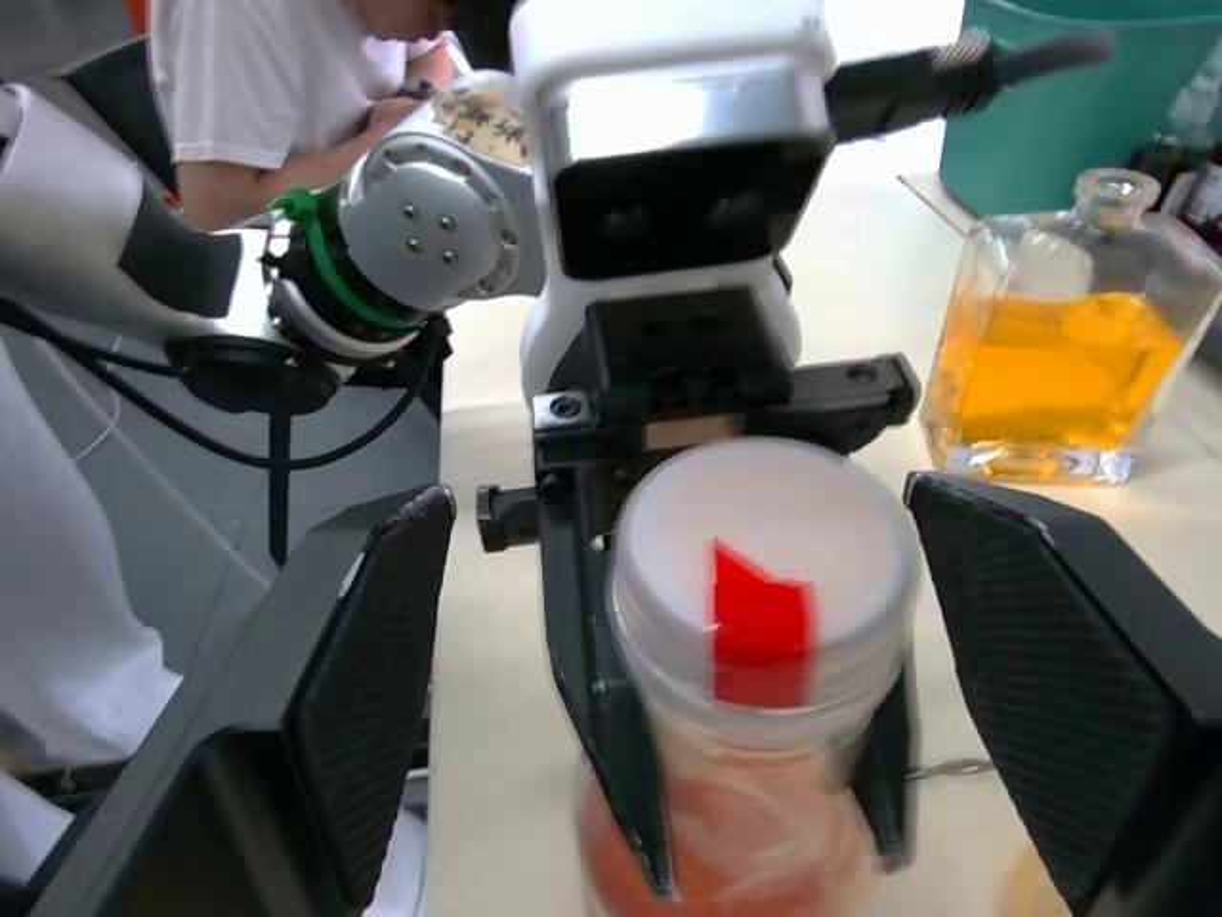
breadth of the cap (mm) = 35
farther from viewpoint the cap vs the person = person
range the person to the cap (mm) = 954
